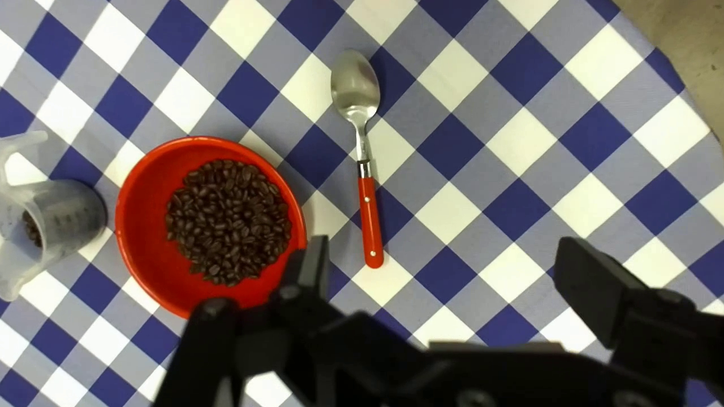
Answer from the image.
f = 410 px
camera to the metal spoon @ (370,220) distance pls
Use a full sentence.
The distance from the camera to the metal spoon @ (370,220) is 368 millimeters.
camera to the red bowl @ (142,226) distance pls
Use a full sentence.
The distance from the camera to the red bowl @ (142,226) is 373 millimeters.
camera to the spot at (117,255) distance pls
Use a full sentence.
The distance from the camera to the spot at (117,255) is 418 millimeters.
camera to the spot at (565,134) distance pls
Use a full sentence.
The distance from the camera to the spot at (565,134) is 351 millimeters.
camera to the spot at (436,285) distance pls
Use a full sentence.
The distance from the camera to the spot at (436,285) is 394 millimeters.
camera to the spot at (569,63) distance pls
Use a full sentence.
The distance from the camera to the spot at (569,63) is 337 millimeters.
